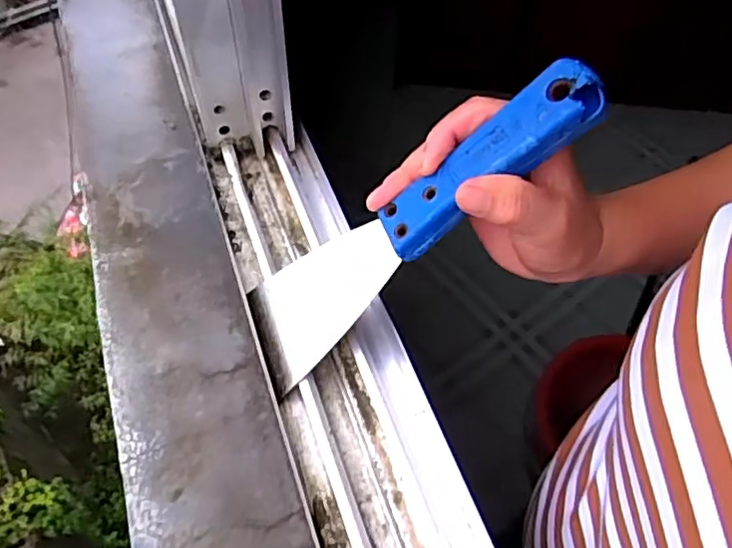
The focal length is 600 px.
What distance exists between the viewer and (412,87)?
1796 mm

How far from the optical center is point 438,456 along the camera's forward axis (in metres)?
0.306

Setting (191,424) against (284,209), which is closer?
(191,424)

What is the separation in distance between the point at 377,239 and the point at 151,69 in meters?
0.300

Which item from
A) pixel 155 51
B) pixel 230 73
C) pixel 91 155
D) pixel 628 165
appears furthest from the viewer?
pixel 628 165

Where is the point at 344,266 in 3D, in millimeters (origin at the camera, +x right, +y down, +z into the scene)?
(-12, -4, 330)

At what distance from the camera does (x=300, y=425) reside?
12.80 inches

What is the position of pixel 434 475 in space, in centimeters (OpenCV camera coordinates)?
(3.5, 10.2, 30.4)

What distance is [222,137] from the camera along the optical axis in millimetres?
424

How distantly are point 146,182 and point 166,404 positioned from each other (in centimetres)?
17.2

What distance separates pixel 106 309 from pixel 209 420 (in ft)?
0.346

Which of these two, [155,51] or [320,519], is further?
[155,51]

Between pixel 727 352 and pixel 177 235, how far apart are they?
323mm

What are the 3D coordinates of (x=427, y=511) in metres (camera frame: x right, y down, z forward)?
(0.030, 0.116, 0.294)

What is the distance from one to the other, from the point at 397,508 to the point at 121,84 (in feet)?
1.310

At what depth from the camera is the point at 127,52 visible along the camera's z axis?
0.512 meters

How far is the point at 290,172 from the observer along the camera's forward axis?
0.414 meters

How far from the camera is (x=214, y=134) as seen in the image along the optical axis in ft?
1.376

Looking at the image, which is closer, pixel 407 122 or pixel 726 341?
pixel 726 341

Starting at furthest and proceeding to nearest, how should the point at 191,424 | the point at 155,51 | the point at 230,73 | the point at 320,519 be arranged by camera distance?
the point at 155,51
the point at 230,73
the point at 191,424
the point at 320,519

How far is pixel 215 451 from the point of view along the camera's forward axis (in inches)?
12.61

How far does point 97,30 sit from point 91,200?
201 mm

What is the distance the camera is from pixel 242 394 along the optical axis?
1.104 ft
